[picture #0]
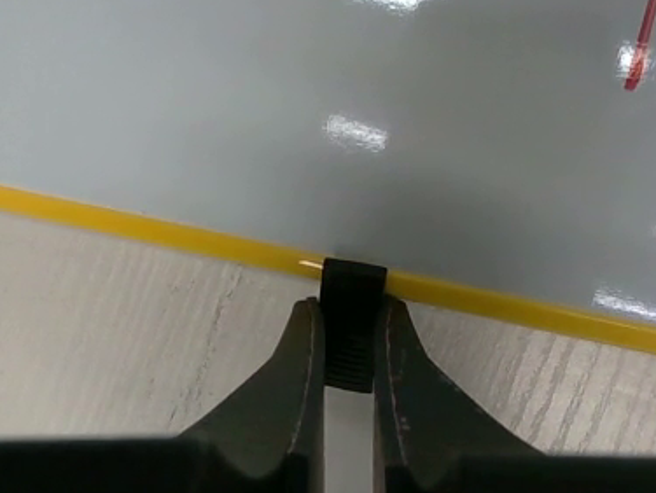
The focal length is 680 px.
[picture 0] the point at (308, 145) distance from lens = 7 inches
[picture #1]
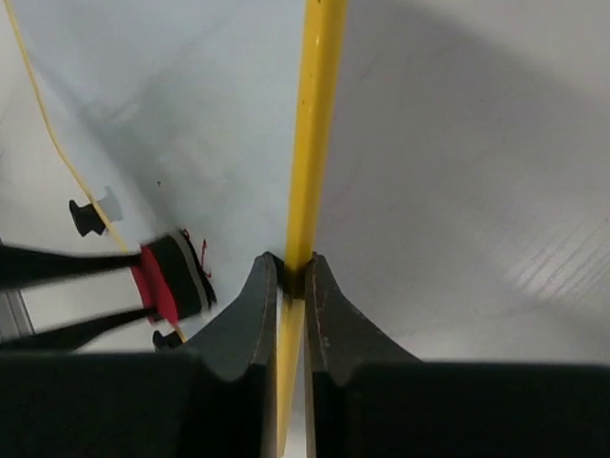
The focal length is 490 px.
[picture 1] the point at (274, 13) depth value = 5 inches
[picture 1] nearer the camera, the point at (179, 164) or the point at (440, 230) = the point at (179, 164)
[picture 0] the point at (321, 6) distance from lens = 7 inches
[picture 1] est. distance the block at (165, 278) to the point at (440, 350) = 5 inches
